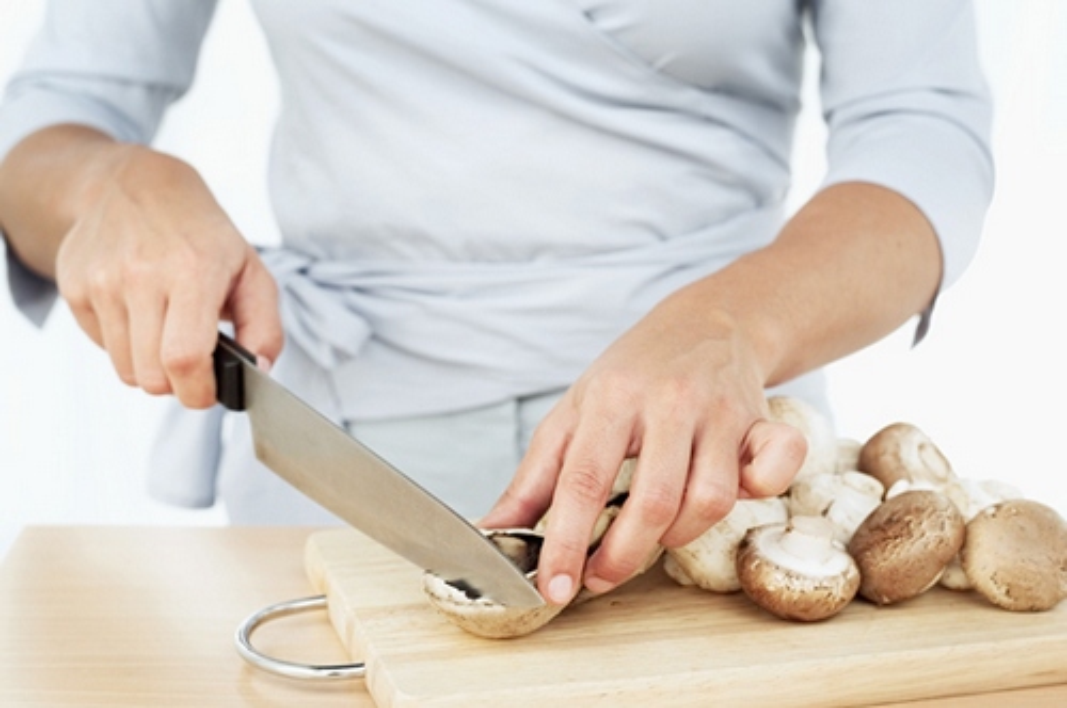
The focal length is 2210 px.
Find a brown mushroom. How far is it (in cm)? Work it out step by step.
Pixel: (797, 570)
Edge pixels: (739, 549), (856, 589)
Span in pixels = √((856 - 739)² + (589 - 549)²) = 124 px
True span ≈ 5.0 cm
Depth = focal length × true span / span in pixels = 2210 × 5.0 / 124 = 89.1 cm
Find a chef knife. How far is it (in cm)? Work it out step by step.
Pixel: (363, 483)
Edge pixels: (214, 363), (534, 606)
Span in pixels = √((534 - 214)² + (606 - 363)²) = 402 px
True span ≈ 16.5 cm
Depth = focal length × true span / span in pixels = 2210 × 16.5 / 402 = 90.7 cm
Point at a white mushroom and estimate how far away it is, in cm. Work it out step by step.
Pixel: (722, 546)
Edge pixels: (679, 583), (782, 497)
Span in pixels = √((782 - 679)² + (583 - 497)²) = 134 px
True span ≈ 5.5 cm
Depth = focal length × true span / span in pixels = 2210 × 5.5 / 134 = 90.7 cm
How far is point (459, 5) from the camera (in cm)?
109.3
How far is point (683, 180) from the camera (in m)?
1.121
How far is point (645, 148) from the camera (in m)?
1.115
